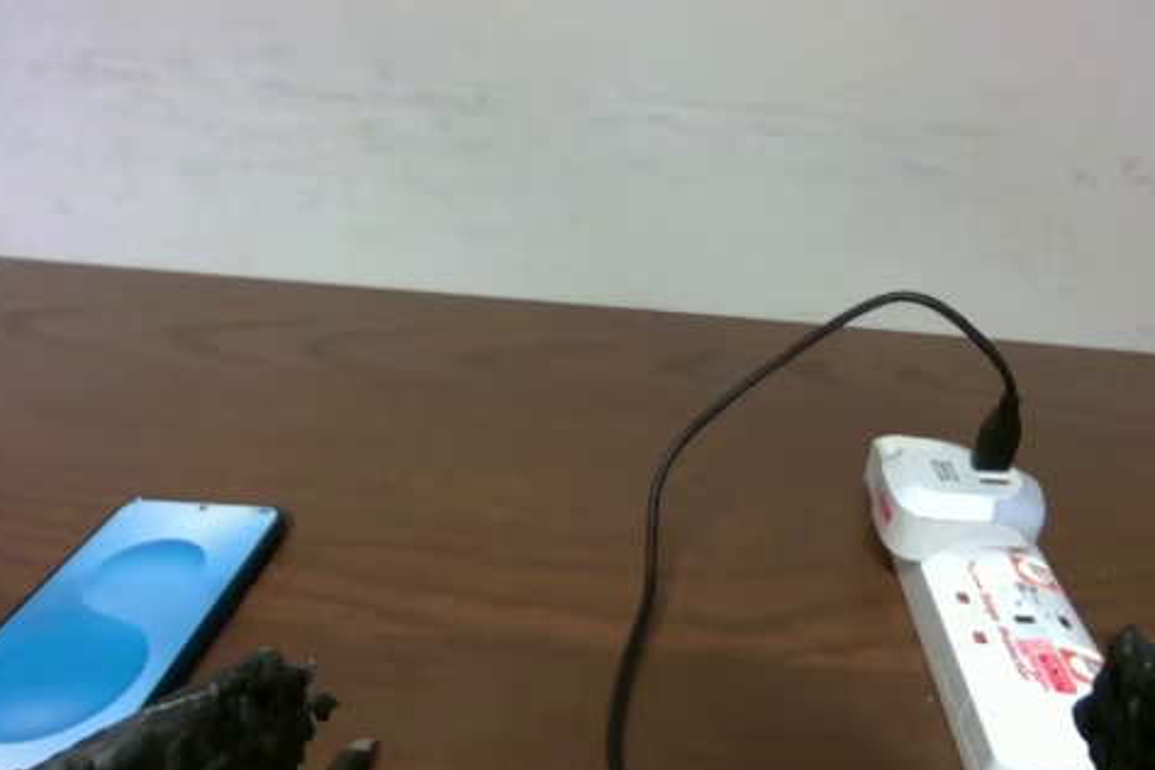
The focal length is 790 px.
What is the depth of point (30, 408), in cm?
43.1
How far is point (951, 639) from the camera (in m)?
0.304
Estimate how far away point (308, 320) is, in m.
0.547
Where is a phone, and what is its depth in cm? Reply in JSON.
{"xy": [98, 644], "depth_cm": 28.6}
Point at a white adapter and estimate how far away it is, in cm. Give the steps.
Position in the image: (956, 515)
Opposite edges: (924, 644), (1064, 593)
Size in pixels = √((1064 − 924)² + (644 − 593)²) = 149 px
Actual size ≈ 6.3 cm
Distance from the camera = focal length × actual size ÷ size in pixels = 790 × 6.3 ÷ 149 = 33.4 cm
